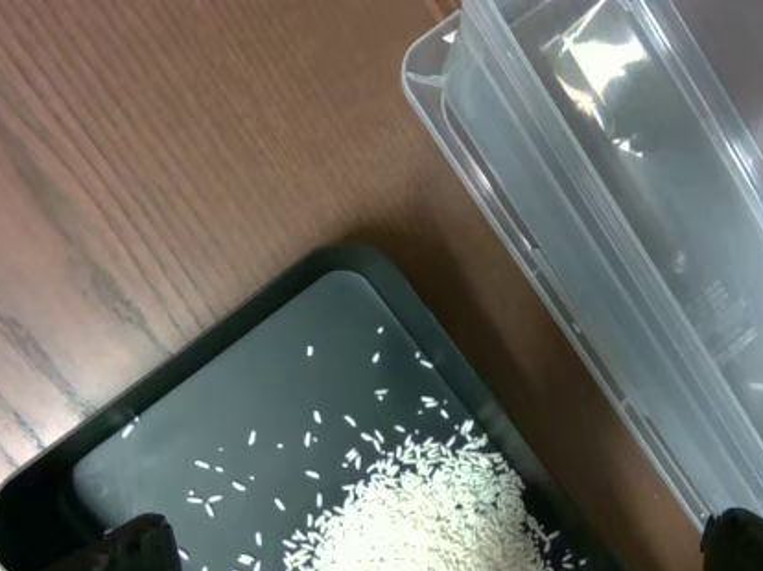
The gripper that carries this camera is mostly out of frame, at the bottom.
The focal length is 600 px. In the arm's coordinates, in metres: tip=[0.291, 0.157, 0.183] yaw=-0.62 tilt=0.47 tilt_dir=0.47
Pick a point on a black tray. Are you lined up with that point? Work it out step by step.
Black tray: at (341, 304)
Where the gripper would land: (341, 387)
Offset right in the picture ≈ 0.000 m
Offset up in the picture ≈ 0.039 m
Picture right, in the arm's axes = (cos(yaw), sin(yaw)) = (cos(-0.62), sin(-0.62)) = (0.814, -0.581)
Picture up, in the arm's axes = (-sin(yaw), cos(yaw)) = (0.581, 0.814)
Move = offset right × picture right + offset up × picture up = 0.000 × (0.814, -0.581) + 0.039 × (0.581, 0.814) = (0.023, 0.032) m
Target = tip + move = (0.291, 0.157) + (0.023, 0.032) = (0.314, 0.189) m
Length of the move = √(0.023² + 0.032²) = 0.039 m
Lined up (within 0.02 m)? 0.039 ≥ 0.02, so no
